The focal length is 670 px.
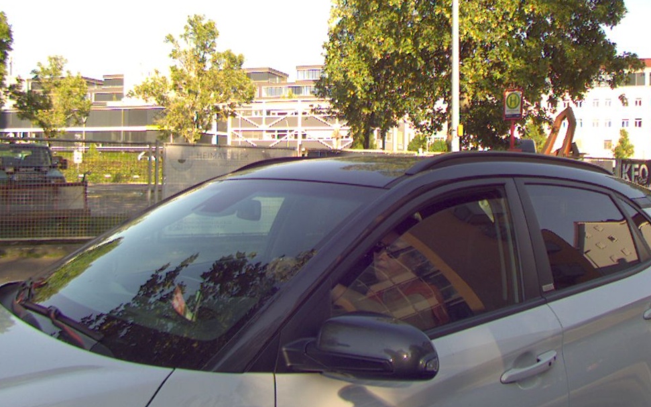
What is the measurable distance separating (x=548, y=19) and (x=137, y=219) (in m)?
15.1

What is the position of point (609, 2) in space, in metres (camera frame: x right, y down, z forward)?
(6.53, -4.46, 15.30)

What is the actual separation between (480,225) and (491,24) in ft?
43.5

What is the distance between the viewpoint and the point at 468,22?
572 inches

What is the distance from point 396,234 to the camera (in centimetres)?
374

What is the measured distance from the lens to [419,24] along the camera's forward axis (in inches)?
662

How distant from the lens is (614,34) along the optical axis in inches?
665

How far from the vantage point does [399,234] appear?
3.76 metres

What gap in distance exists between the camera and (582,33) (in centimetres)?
1660

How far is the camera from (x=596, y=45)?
52.8 feet

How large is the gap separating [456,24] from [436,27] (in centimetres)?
211

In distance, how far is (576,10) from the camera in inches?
663

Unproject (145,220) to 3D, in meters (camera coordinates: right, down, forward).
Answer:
(-0.68, 0.06, 2.51)

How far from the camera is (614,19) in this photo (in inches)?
600

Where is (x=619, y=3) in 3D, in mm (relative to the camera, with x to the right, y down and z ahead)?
(6715, -4399, 15194)

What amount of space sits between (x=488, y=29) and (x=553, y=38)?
133 inches
